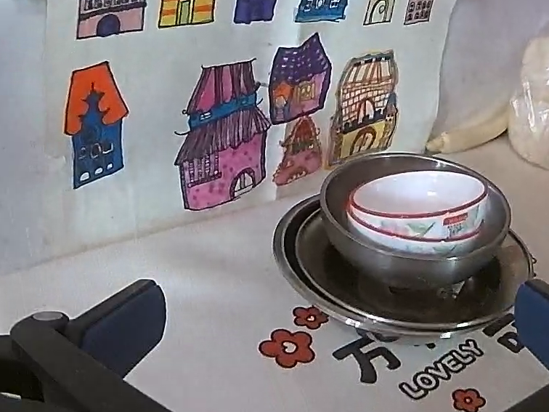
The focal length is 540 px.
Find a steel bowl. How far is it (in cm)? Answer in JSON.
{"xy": [412, 271], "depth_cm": 31.1}
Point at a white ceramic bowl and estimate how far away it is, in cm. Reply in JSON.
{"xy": [428, 206], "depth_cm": 33.1}
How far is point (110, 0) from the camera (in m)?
0.296
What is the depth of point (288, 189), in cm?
45.8
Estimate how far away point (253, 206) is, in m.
0.429
